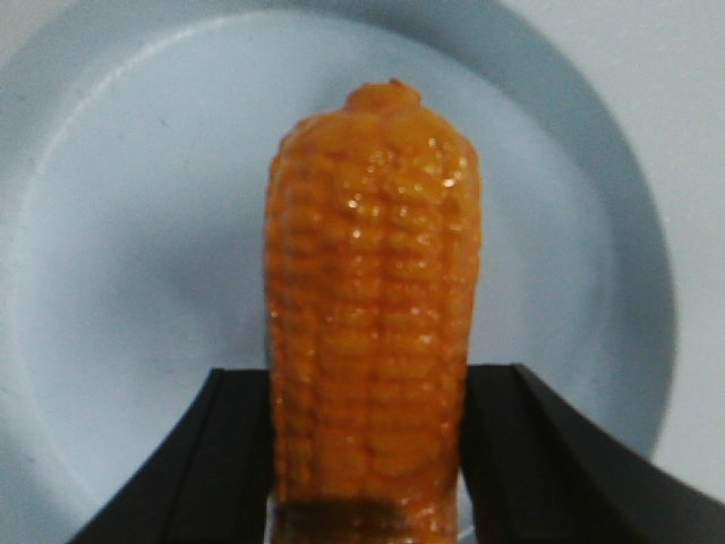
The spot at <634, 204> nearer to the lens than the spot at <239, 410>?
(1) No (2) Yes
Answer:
(1)
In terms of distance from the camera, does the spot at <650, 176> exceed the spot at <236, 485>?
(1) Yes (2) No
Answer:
(1)
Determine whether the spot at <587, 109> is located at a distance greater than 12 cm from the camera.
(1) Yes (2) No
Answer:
(1)
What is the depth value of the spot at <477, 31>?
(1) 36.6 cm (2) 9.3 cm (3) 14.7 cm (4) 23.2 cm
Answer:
(3)
